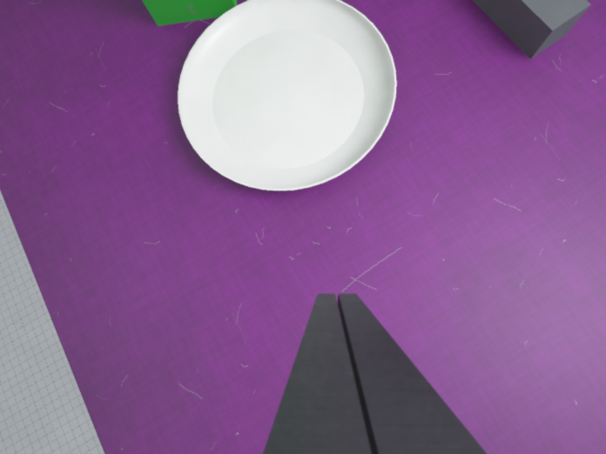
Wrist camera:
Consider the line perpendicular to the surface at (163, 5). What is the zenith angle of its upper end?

90°

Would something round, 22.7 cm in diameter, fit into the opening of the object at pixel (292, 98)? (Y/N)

N

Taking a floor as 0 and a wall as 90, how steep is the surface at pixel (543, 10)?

0°

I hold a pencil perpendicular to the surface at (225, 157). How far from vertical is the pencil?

25°

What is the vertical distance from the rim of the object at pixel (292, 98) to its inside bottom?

1.3 cm

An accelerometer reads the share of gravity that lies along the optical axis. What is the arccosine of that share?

13°

